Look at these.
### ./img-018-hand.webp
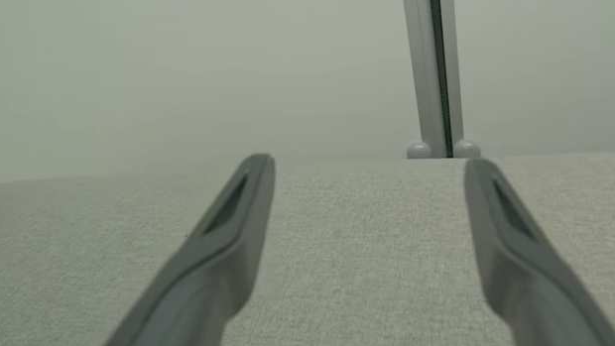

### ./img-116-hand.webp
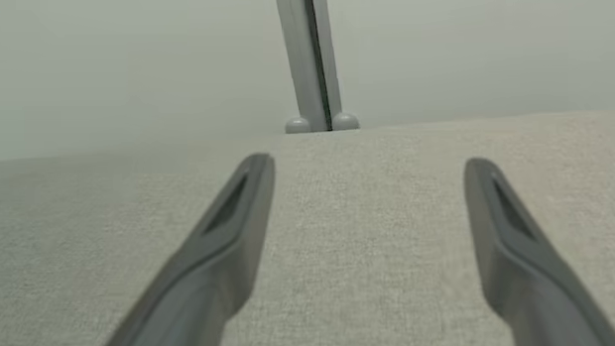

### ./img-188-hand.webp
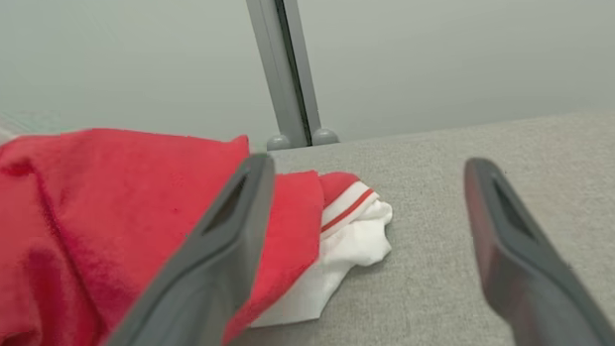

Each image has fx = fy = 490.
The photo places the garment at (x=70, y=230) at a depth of 8.6 inches.
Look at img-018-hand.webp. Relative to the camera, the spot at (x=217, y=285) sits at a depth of 3.2 inches.
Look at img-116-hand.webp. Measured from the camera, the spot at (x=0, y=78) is 29.8 inches away.
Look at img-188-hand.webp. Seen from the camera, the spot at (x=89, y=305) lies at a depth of 8.6 inches.
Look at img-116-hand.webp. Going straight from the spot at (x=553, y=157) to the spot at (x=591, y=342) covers 11.2 inches.
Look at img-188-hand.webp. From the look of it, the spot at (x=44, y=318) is 8.2 inches from the camera.
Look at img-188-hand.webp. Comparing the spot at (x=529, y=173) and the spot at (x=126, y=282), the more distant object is the spot at (x=529, y=173).
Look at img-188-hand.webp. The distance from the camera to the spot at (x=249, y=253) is 3.5 inches.
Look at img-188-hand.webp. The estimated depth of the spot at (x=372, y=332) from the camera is 9.1 inches.
